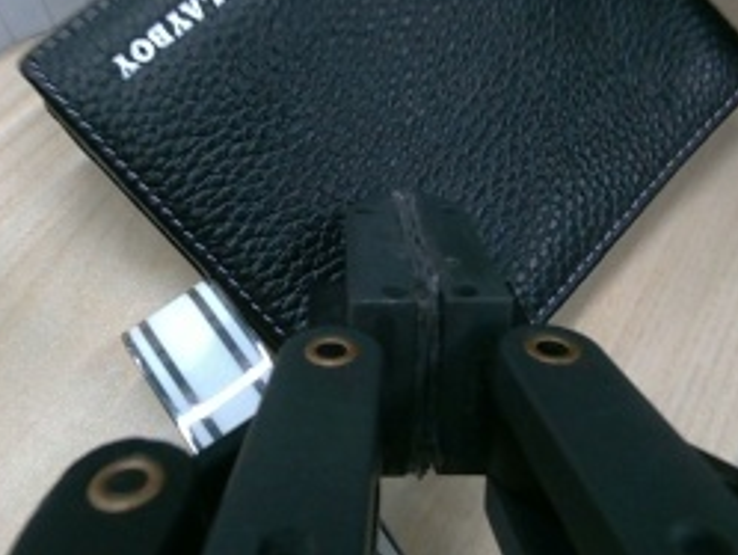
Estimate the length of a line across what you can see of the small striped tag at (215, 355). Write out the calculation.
Actual size ≈ 1.7 cm
Opposite edges: (157, 395), (250, 333)
Size in pixels = √((250 - 157)² + (395 - 333)²) = 112 px
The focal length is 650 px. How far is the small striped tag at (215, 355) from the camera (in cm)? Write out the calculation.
Depth = focal length · actual size / size in pixels = 650 · 1.7 / 112 = 9.9 cm
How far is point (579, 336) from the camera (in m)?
0.07
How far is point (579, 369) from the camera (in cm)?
6.6
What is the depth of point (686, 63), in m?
0.14
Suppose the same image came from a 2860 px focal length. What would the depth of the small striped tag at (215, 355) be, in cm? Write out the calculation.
Depth = focal length · actual size / size in pixels = 2860 · 1.7 / 112 = 43.4 cm
